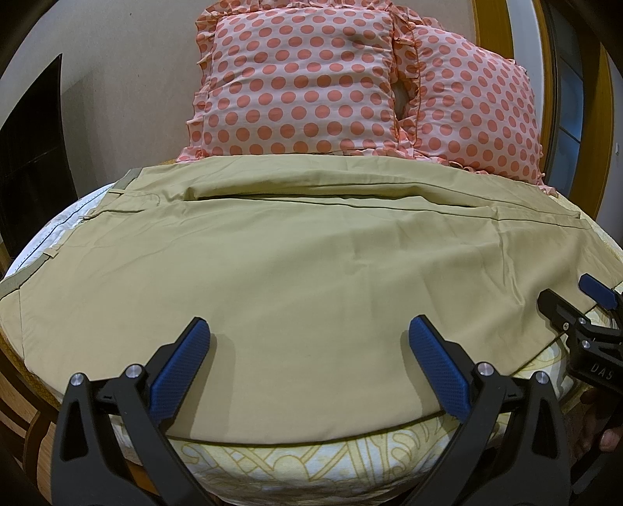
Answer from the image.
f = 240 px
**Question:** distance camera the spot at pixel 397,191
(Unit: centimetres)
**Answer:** 24.5 cm

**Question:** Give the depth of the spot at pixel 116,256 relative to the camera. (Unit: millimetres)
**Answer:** 162 mm

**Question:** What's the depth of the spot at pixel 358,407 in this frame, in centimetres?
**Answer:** 8.2 cm

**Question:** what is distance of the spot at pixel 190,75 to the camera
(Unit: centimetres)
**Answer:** 43.5 cm

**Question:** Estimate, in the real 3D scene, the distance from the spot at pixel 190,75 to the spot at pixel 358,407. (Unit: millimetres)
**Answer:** 727 mm

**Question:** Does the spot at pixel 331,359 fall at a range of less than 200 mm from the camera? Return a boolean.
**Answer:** true

